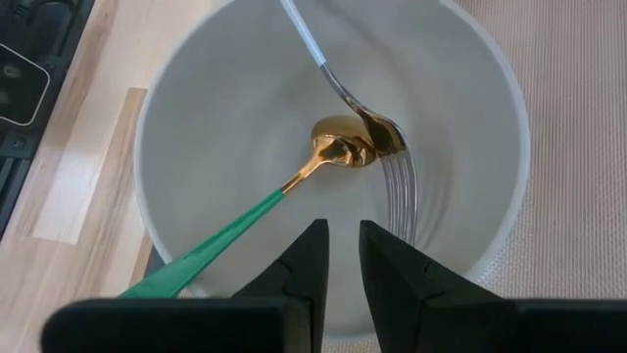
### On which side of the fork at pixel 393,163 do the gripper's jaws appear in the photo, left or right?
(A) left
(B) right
A

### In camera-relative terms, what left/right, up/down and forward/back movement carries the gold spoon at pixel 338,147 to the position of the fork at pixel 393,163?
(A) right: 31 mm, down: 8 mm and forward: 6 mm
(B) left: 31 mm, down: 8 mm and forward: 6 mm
A

